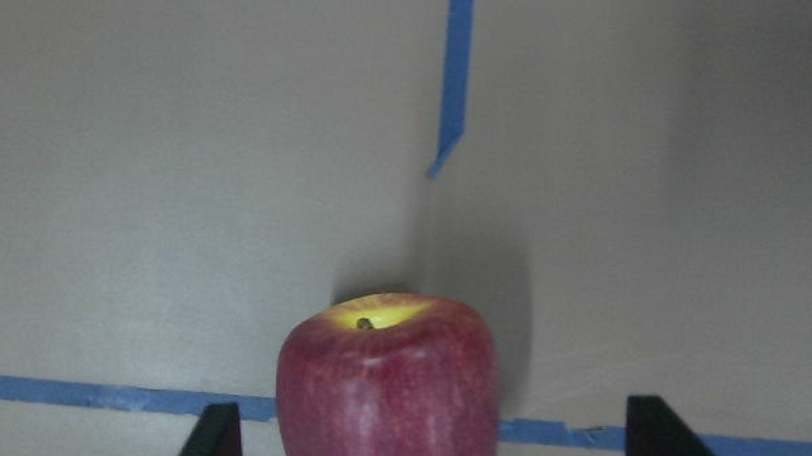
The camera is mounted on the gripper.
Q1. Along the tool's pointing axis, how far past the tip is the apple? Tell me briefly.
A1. The apple: 3.4 centimetres.

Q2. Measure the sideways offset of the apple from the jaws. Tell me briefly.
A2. 1.0 centimetres left, more or less.

